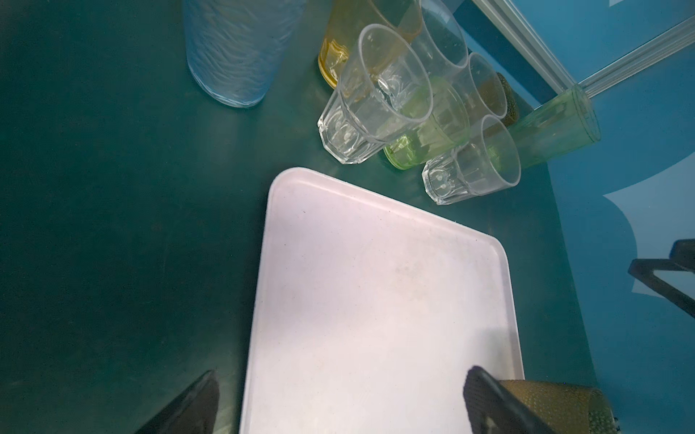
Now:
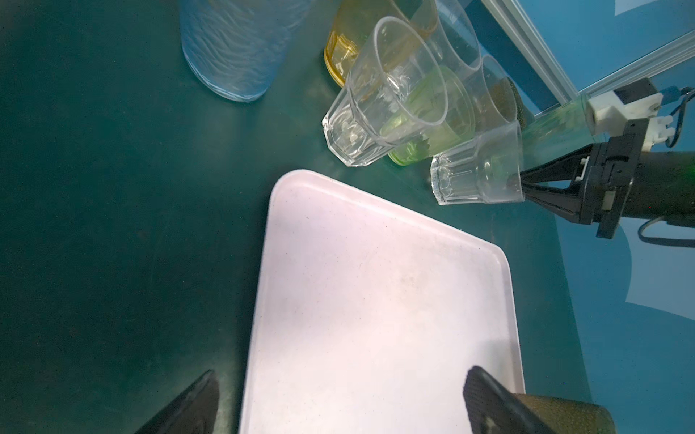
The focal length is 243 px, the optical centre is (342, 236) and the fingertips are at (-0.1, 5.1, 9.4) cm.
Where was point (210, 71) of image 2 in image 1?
[212, 81]
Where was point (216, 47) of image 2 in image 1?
[216, 60]
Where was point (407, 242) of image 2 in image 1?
[402, 234]
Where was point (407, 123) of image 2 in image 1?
[394, 120]
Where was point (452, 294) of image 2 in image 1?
[448, 284]
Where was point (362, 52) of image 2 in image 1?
[351, 57]
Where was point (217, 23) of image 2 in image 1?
[216, 39]
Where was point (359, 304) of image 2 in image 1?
[355, 291]
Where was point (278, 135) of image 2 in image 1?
[276, 137]
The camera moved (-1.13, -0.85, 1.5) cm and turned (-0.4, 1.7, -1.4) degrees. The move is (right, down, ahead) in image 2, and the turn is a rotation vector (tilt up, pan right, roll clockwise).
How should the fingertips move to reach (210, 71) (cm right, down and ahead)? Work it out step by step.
Match in image 1: (212, 81)
Lens distortion: small
Without the rotation = (212, 81) rotated by (0.4, -1.7, 1.4) degrees = (206, 73)
Parallax in x = 206 − 210 = -4 px, too small to triangulate
Estimated depth ≈ 17.0 cm
Right of the camera ≈ -9.3 cm
Down from the camera ≈ -10.9 cm
From the fingertips = (right, down, depth) − fingertips = (-9.3, -10.9, 17.0) − (-0.1, 5.1, 9.4) = (-9.2, -16.0, 7.6) cm
Between the fingers? no
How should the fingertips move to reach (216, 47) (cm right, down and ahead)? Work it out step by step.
Match in image 1: (216, 60)
Lens distortion: small
Without the rotation = (216, 60) rotated by (0.4, -1.7, 1.4) degrees = (211, 51)
Parallax in x = 211 − 216 = -5 px, too small to triangulate
Estimated depth ≈ 15.3 cm
Right of the camera ≈ -7.9 cm
Down from the camera ≈ -11.2 cm
From the fingertips = (right, down, depth) − fingertips = (-7.9, -11.2, 15.3) − (-0.1, 5.1, 9.4) = (-7.8, -16.3, 5.9) cm
Between the fingers? no
